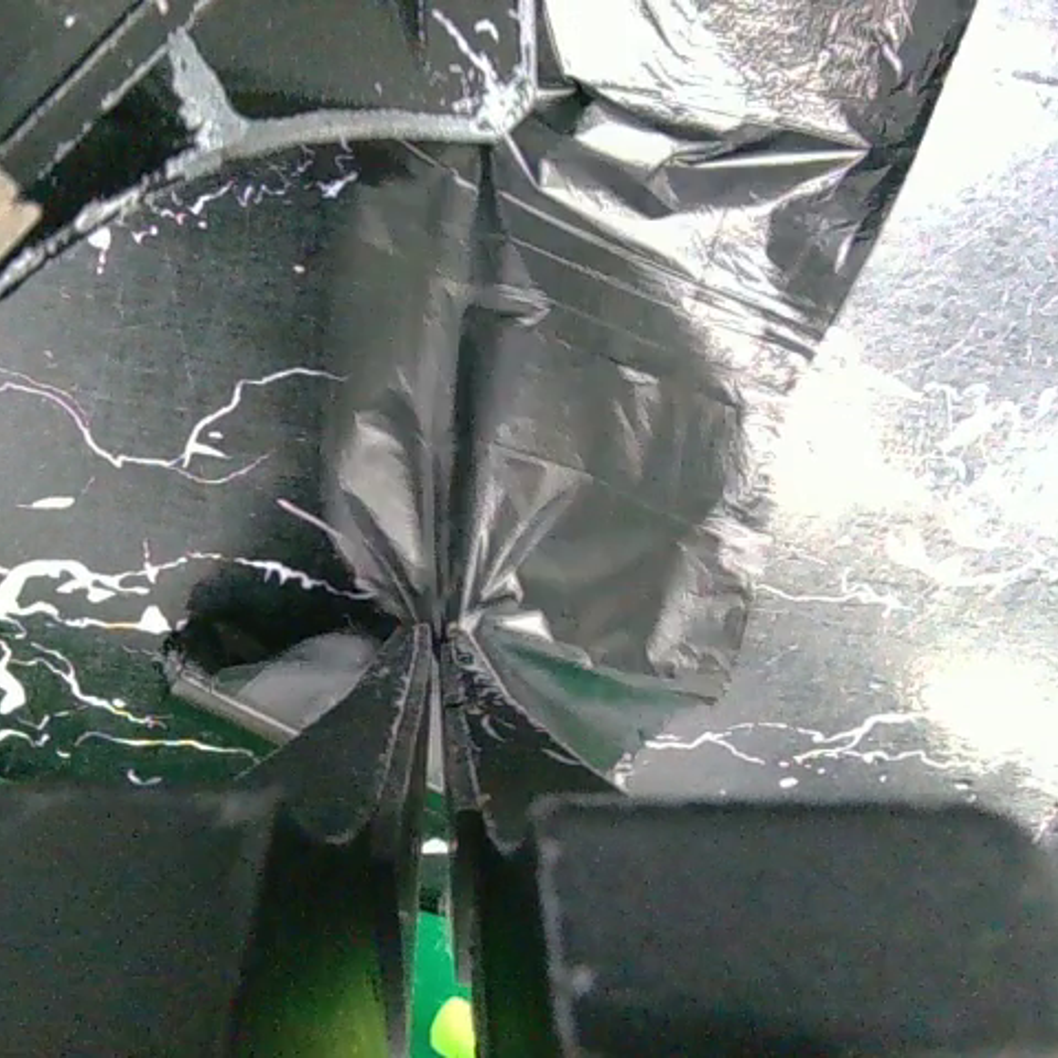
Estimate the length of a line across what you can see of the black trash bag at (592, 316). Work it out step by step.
Actual span ≈ 10.4 cm
Edges: (351, 228), (790, 388)
Span in the image = √((790 - 351)² + (388 - 228)²) = 467 px
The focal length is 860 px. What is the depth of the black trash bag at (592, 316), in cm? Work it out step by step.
Distance = focal length × actual span / span in the image = 860 × 10.4 / 467 = 19.2 cm
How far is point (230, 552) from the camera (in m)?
0.217
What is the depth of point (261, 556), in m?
0.218
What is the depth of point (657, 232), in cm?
17.9
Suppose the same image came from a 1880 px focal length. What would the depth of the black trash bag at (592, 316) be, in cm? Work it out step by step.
Distance = focal length × actual span / span in the image = 1880 × 10.4 / 467 = 41.9 cm
